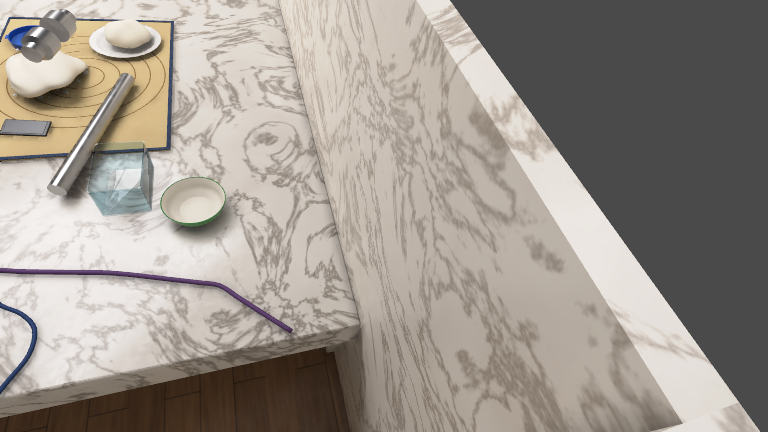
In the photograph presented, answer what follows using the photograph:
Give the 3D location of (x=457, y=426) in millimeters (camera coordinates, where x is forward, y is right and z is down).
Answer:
(669, 123, 354)

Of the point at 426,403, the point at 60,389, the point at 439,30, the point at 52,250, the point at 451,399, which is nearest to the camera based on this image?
the point at 439,30

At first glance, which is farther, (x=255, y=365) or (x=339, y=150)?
(x=255, y=365)

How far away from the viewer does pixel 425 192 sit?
679 millimetres

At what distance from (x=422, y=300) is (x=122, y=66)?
1.840 metres

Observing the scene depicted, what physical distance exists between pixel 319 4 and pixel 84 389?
1.343m

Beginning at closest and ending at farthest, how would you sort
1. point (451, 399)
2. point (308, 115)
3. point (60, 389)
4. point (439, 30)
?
point (439, 30) < point (451, 399) < point (60, 389) < point (308, 115)

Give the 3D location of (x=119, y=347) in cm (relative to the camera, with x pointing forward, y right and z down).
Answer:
(112.1, -74.5, 37.0)

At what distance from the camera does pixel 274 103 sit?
6.066 ft

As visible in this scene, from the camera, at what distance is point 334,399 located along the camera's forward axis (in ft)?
6.010

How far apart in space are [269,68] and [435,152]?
1653 millimetres

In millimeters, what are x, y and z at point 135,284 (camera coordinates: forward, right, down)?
(1235, -771, 212)

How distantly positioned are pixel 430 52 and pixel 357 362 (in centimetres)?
114.3

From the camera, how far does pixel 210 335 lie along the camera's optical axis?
1.183 metres

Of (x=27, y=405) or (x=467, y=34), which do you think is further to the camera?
(x=27, y=405)

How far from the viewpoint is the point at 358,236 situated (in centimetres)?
118.2

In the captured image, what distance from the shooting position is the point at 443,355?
68.9cm

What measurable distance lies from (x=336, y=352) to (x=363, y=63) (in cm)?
139.8

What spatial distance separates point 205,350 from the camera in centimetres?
115.6

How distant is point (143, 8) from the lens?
211.8cm

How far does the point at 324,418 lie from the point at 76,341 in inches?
41.34

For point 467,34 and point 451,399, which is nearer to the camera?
point 467,34

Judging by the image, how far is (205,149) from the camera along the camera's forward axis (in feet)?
5.282
